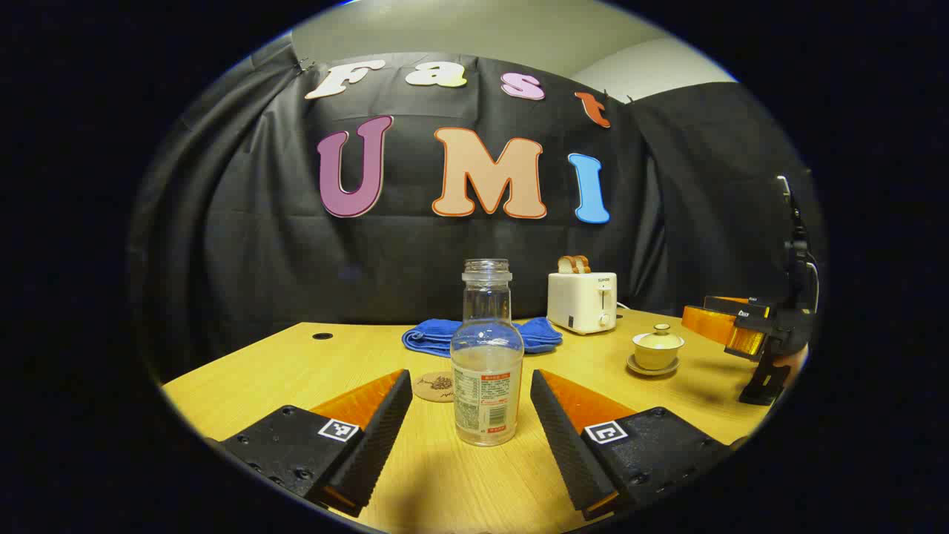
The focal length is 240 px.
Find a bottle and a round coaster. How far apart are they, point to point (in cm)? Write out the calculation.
Bottle: pixel (485, 349), depth ≈ 16.5 cm
Round coaster: pixel (433, 386), depth ≈ 29.8 cm
Difference in the image plane ≈ 13.8 cm
Depth difference = 29.8 − 16.5 = 13.3 cm
Total distance = √(difference in the image plane² + depth difference²) = √(13.8² + 13.3²) = 19.2 cm
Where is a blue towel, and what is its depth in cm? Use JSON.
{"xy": [426, 338], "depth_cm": 46.3}
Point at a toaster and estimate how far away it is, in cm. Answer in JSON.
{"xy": [581, 291], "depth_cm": 49.4}
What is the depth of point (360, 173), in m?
0.549
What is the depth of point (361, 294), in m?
0.599
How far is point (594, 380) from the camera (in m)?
0.282
